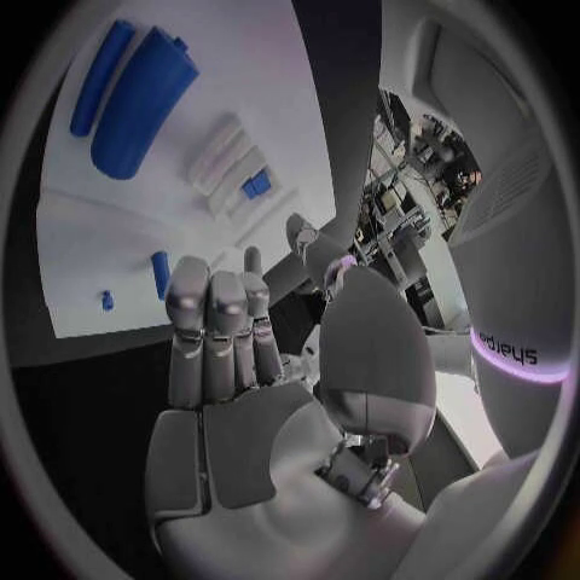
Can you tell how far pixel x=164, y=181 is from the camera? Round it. 10 centimeters
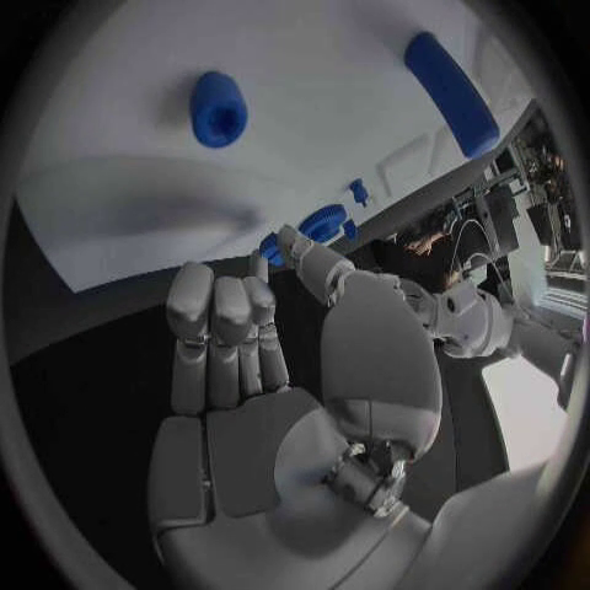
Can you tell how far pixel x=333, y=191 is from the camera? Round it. 14 centimeters
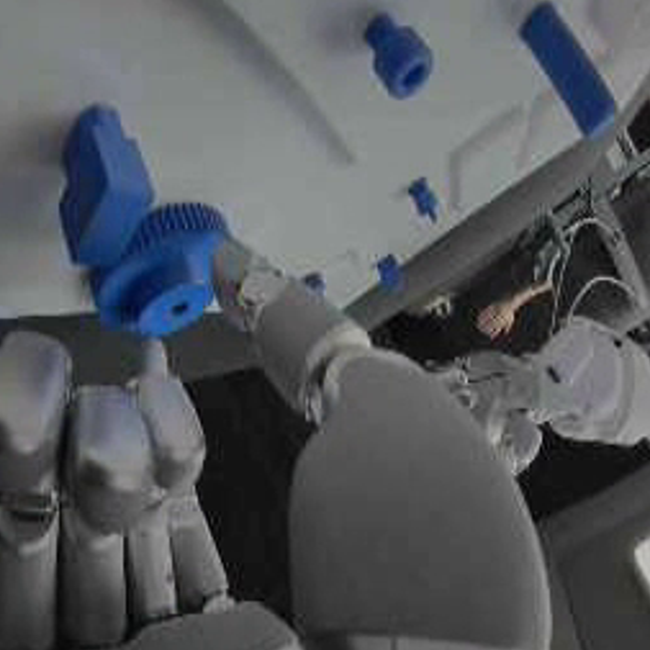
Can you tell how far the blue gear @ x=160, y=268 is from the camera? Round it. 12 centimeters
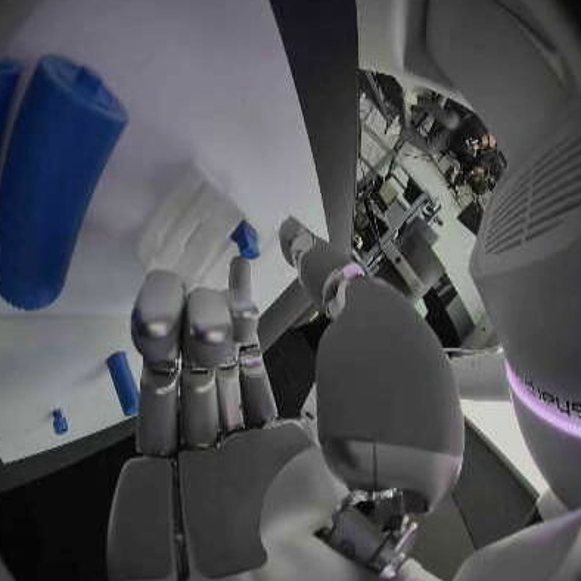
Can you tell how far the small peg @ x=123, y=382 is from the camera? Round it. 11 centimeters
